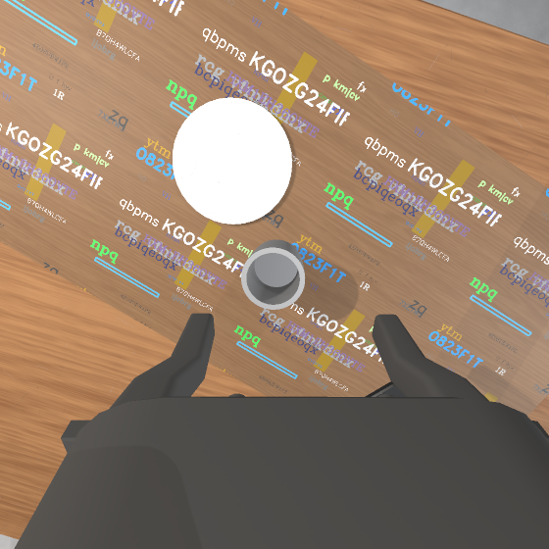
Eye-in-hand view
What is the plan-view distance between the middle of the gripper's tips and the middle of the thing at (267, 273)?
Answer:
about 20 mm
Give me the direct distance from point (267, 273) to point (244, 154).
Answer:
about 101 mm
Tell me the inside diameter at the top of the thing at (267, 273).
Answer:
about 40 mm
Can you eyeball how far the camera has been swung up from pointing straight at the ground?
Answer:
about 14°
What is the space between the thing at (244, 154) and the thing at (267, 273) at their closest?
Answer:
about 21 mm
